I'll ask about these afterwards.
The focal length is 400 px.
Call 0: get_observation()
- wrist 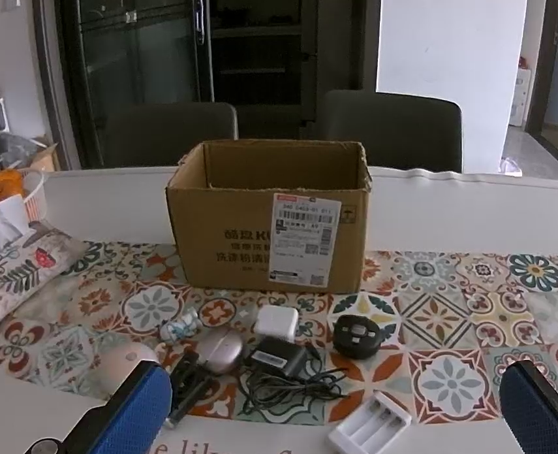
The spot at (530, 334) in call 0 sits 42.1 centimeters from the camera.
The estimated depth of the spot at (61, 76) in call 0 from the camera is 170.7 centimeters.
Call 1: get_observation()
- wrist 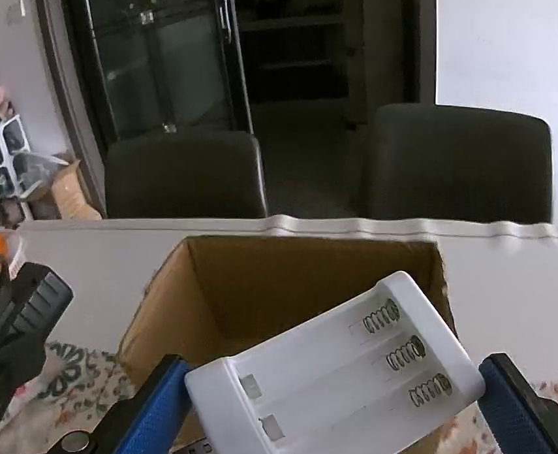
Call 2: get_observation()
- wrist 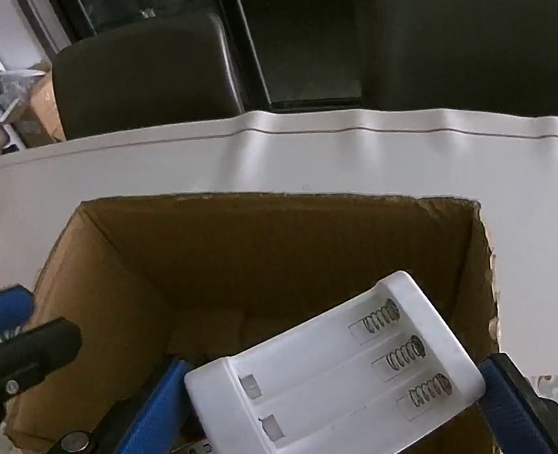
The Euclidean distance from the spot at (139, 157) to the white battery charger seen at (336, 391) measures 47.1 centimeters.
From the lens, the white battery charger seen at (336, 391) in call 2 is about 10.5 centimeters away.
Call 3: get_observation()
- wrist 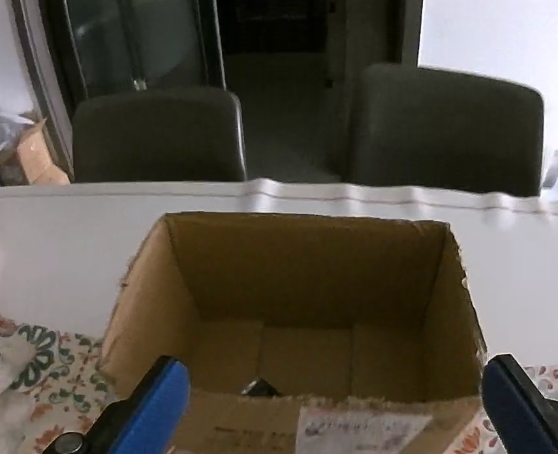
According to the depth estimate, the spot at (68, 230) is 58.3 centimeters from the camera.
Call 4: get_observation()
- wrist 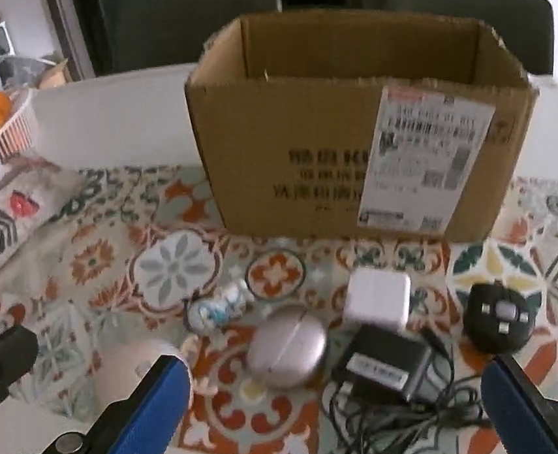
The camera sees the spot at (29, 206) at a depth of 38.6 centimeters.
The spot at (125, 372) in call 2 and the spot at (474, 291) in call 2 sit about 24.6 centimeters from each other.
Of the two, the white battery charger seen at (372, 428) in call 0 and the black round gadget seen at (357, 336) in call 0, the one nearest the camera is the white battery charger.
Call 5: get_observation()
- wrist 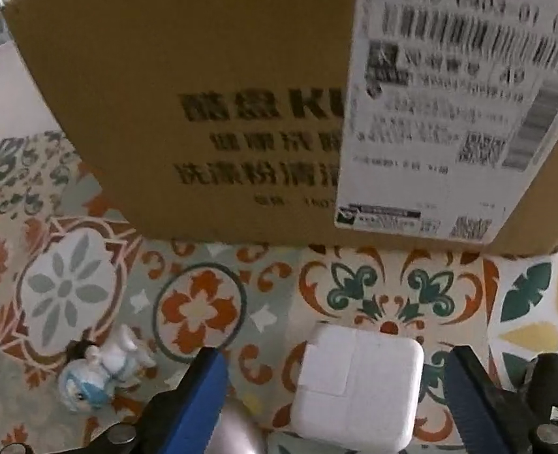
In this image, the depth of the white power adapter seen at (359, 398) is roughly 12.9 centimeters.
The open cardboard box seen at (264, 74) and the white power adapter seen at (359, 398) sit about 11.1 centimeters from each other.
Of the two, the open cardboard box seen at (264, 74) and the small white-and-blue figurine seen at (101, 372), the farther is the small white-and-blue figurine.
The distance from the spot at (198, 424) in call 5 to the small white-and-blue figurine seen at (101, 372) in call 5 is 9.0 centimeters.
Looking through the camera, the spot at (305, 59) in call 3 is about 306.4 centimeters away.
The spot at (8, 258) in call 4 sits 38.2 centimeters from the camera.
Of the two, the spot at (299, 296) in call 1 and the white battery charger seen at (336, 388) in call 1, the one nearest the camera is the white battery charger seen at (336, 388) in call 1.
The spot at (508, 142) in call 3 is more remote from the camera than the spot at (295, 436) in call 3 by 41.2 centimeters.
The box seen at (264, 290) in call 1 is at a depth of 38.5 centimeters.
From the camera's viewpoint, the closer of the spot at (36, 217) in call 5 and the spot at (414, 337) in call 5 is the spot at (414, 337) in call 5.
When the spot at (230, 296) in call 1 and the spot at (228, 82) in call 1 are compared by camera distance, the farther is the spot at (228, 82) in call 1.
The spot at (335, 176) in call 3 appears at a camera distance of 182.1 centimeters.
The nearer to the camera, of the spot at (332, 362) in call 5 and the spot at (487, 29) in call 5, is the spot at (487, 29) in call 5.
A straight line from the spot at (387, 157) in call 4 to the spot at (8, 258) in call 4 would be 40.8 centimeters long.
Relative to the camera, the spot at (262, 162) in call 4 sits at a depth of 29.1 centimeters.
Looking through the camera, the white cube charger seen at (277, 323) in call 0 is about 44.0 centimeters away.
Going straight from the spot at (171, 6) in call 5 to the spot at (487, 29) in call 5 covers 8.8 centimeters.
